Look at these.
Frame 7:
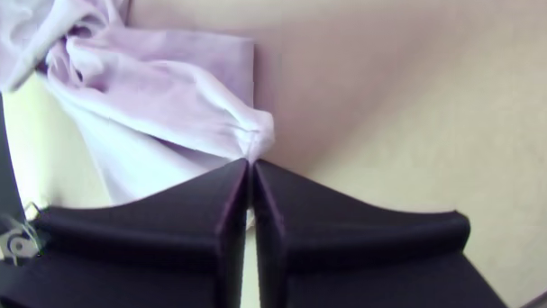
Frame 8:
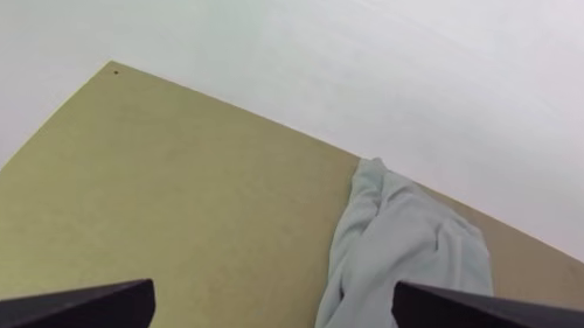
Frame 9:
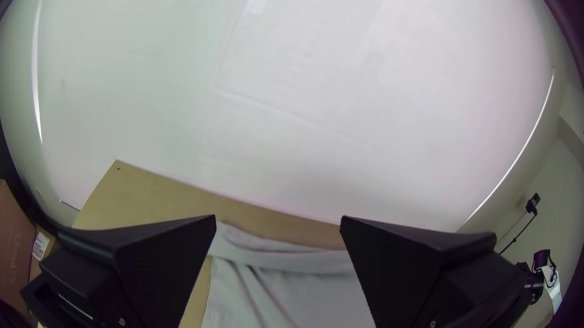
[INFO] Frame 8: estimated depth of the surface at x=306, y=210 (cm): 47.7
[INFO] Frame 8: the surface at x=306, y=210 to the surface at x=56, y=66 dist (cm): 46.3
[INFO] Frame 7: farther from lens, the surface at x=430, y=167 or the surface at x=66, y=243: surface at x=430, y=167
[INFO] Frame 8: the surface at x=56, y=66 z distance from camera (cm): 56.4
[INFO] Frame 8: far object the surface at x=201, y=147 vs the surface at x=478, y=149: surface at x=478, y=149
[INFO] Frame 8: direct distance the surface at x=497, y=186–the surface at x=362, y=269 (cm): 35.5
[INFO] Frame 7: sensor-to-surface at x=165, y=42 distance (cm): 20.0
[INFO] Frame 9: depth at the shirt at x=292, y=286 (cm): 36.8
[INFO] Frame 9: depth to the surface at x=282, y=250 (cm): 42.8
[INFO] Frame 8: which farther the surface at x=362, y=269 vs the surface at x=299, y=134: surface at x=299, y=134
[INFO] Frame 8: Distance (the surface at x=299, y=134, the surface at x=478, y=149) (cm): 28.2
